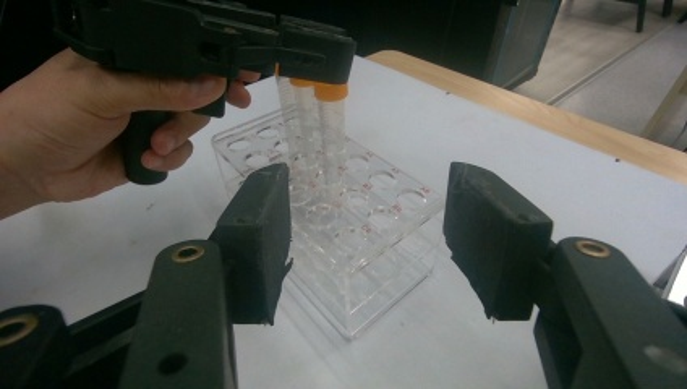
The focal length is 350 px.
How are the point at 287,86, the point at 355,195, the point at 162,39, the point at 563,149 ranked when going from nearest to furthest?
the point at 162,39, the point at 355,195, the point at 287,86, the point at 563,149

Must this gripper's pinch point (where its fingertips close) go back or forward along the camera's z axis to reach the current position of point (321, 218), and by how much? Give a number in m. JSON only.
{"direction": "forward", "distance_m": 0.086}

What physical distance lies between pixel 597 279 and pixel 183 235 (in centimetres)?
28.0

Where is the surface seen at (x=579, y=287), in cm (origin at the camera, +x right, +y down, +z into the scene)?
(4.1, 1.6, 6.1)

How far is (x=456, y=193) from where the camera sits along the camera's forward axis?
9.5cm

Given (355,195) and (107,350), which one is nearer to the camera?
(107,350)

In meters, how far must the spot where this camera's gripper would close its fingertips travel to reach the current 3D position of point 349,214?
0.09

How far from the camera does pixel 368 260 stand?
17.4cm

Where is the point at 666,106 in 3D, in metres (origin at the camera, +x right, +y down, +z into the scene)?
(1.134, -0.309, 1.227)

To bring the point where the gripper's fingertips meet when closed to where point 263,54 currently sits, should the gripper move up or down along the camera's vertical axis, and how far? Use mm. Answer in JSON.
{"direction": "up", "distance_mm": 72}

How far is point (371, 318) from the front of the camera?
22.6 centimetres

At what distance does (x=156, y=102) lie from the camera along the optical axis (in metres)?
0.17

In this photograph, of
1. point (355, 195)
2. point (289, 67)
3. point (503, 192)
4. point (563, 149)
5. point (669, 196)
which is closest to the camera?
point (503, 192)

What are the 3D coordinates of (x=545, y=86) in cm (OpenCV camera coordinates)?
(114.9, -61.2, 199.0)

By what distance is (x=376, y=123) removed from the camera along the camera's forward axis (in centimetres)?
39.9

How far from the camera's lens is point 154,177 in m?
0.22

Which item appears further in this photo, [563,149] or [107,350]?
[563,149]

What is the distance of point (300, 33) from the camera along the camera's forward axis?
6.91 inches

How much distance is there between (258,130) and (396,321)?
0.549 feet

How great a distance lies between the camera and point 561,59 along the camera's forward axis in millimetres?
2284

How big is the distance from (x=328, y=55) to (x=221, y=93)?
0.190 ft

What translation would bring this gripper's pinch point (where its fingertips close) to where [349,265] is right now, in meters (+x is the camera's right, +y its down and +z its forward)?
(-0.006, 0.028, 0.059)

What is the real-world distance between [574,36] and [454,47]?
188.5 cm

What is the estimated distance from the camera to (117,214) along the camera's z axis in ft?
0.98

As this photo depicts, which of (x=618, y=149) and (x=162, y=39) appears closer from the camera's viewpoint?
(x=162, y=39)

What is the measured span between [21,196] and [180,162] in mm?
82

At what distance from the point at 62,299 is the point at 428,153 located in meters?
0.32
